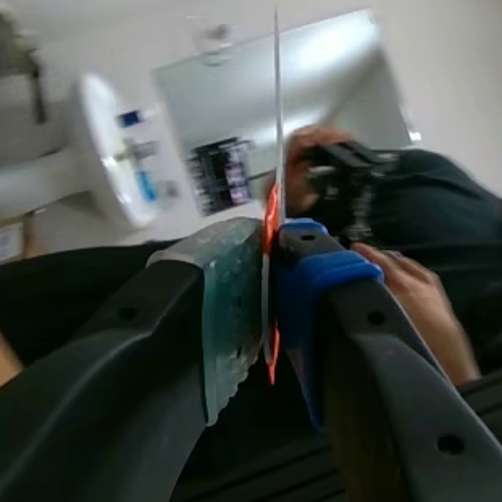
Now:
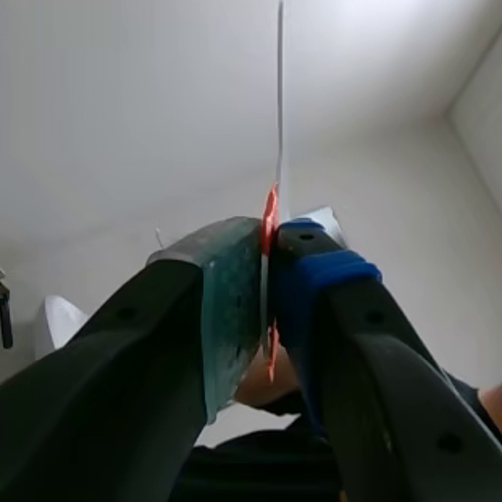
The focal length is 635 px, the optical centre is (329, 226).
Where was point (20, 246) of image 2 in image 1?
[51, 19]
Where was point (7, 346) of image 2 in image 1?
[40, 122]
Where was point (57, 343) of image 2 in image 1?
[91, 118]
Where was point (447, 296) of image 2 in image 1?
[480, 112]
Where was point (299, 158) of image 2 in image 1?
out of view
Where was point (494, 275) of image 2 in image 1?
out of view
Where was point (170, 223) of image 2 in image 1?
[204, 10]
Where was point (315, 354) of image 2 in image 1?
on the gripper
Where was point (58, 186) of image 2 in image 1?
out of view
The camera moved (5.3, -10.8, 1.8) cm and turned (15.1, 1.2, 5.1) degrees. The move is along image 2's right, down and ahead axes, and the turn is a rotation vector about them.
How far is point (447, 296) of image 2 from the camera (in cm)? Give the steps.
In image 1: (480, 112)
Lens distortion: small
Corrected for the turn = (480, 112) rotated by (-15.1, -1.2, -5.1) degrees = (461, 268)
Disparity in y = 268 - 296 = -28 px
Pixels from centre = 268 - 226 = 42 px
Depth = (focal length * move down - pixels from centre * move ahead) / disparity = (635 * (-10.8) - 42 * 1.8) / (-28) = (-6858 - 75.6) / (-28) = -6933.6 / (-28) = 247.6 cm
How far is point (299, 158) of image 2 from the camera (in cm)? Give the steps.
In image 1: out of view, so can't triangulate
Depth by eye: about 244.0 cm
